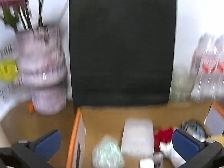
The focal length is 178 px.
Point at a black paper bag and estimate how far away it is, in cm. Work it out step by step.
Position in the image: (122, 46)
Edges: (69, 49), (174, 46)
Apparent size = sqrt((174 - 69)^2 + (49 - 46)^2) = 105 px
Physical size ≈ 24.4 cm
Distance = focal length * physical size / apparent size = 178 * 24.4 / 105 = 41.4 cm
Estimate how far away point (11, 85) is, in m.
0.488
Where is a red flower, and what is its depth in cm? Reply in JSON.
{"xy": [163, 136], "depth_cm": 33.0}
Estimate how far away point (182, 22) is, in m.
0.473
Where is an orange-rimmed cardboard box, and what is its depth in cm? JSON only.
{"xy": [73, 141], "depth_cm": 28.6}
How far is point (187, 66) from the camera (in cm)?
53.9
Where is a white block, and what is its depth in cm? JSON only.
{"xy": [137, 136], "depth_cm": 34.1}
